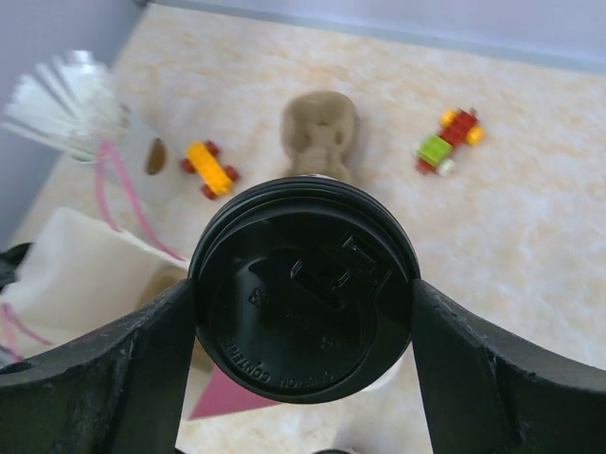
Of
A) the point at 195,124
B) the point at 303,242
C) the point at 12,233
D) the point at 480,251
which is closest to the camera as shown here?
the point at 303,242

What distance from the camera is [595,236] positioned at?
51.3cm

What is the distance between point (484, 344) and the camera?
86 millimetres

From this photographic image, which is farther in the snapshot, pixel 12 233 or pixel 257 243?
pixel 12 233

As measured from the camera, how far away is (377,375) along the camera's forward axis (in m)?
0.14

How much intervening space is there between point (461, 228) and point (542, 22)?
31.7 centimetres

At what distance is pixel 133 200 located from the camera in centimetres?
70.8

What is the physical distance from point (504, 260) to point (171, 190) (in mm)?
513

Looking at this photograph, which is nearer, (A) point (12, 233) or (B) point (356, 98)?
(B) point (356, 98)

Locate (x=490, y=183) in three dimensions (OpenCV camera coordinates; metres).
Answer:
(0.264, -0.061, 0.568)

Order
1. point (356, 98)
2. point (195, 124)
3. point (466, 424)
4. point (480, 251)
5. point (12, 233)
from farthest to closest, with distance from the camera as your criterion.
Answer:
point (12, 233)
point (195, 124)
point (356, 98)
point (480, 251)
point (466, 424)

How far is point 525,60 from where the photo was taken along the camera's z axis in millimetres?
616

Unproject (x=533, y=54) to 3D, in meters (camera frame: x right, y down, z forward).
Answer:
(0.354, -0.265, 0.612)

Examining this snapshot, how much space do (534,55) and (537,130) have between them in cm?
13.1

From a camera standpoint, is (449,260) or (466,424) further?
(449,260)

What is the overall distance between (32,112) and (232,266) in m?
0.54

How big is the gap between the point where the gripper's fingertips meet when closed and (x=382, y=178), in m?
0.49

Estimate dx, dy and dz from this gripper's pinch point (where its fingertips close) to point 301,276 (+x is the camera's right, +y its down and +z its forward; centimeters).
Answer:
(-0.1, -0.5, -1.3)

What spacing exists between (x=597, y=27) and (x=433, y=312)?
63.2cm

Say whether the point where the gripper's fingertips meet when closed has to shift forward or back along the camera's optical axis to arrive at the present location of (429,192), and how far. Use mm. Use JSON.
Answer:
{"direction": "forward", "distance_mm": 437}

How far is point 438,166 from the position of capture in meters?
0.57

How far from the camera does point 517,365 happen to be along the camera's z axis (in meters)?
0.07

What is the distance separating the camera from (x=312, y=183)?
14.0 centimetres

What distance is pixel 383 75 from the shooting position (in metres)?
0.67

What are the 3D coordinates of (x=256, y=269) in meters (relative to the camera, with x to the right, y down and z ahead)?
(-0.015, 0.014, 0.136)

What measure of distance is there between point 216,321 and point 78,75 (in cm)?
48.8

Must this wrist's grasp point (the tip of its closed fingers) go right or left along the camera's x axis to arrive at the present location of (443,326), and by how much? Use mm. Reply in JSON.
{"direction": "right", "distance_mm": 36}
